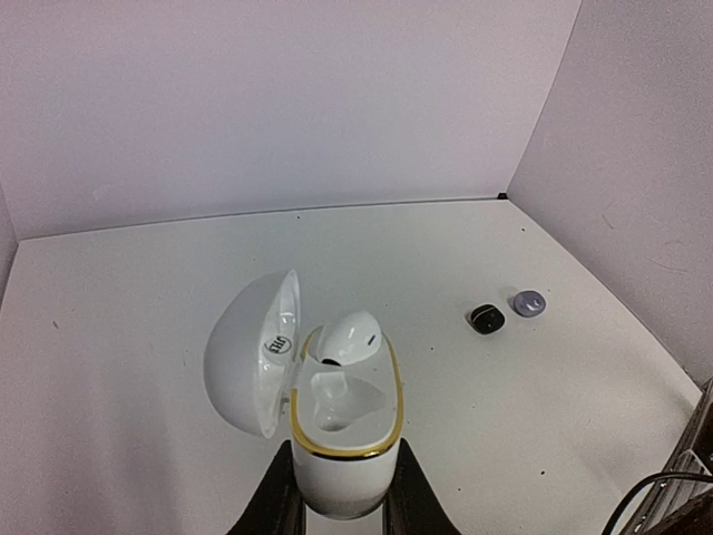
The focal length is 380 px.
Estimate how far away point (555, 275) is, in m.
0.714
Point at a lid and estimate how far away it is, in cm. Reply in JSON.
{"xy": [251, 350], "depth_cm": 8.0}
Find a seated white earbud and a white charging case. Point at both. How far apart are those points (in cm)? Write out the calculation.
Seated white earbud: at (350, 339), depth ≈ 8.6 cm
White charging case: at (345, 407), depth ≈ 7.2 cm
Offset in the image plane ≈ 1.1 cm
Depth offset = 8.6 − 7.2 = 1.4 cm
Distance = √(offset in the image plane² + depth offset²) = √(1.1² + 1.4²) = 1.8 cm
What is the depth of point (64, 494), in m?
0.234
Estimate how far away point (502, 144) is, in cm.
86.5
